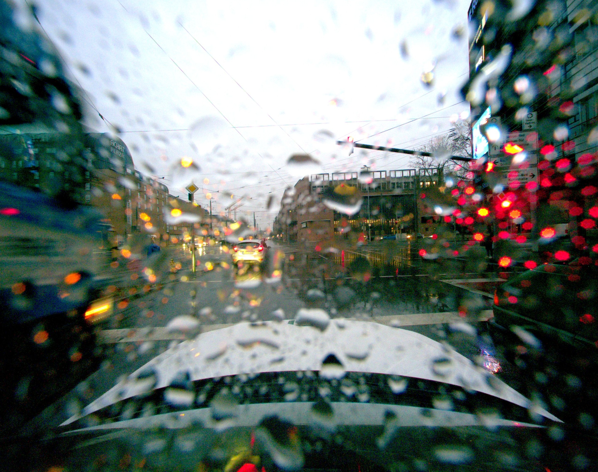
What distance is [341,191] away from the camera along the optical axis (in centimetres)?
6645

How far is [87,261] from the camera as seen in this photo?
1717mm

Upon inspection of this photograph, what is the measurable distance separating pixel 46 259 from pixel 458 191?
16.2 meters

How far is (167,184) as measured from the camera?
10.1 metres

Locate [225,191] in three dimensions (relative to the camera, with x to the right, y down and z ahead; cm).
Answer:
(-383, -211, 1107)

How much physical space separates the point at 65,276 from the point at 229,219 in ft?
32.3

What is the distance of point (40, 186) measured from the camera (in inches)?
60.5

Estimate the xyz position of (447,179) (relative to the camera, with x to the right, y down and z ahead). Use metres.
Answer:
(8.62, -3.28, 13.35)

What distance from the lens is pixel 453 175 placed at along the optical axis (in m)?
13.3

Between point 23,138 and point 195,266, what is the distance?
1318cm

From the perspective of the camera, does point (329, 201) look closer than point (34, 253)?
No

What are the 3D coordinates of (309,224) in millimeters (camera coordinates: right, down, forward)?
(1946, -3001, 68428)

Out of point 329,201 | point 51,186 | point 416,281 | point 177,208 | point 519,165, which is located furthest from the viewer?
point 329,201

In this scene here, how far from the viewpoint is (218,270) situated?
1094 centimetres

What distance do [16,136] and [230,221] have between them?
393 inches

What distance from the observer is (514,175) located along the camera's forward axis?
11857 mm

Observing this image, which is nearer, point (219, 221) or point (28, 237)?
point (28, 237)

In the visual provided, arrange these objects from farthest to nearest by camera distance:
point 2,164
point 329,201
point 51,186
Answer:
point 329,201 → point 51,186 → point 2,164

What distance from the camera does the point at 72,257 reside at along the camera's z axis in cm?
172

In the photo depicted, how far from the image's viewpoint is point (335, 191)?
218ft

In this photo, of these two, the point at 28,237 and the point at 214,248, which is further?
the point at 214,248

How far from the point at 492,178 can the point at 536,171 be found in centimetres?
196

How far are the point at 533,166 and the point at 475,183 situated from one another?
253 centimetres
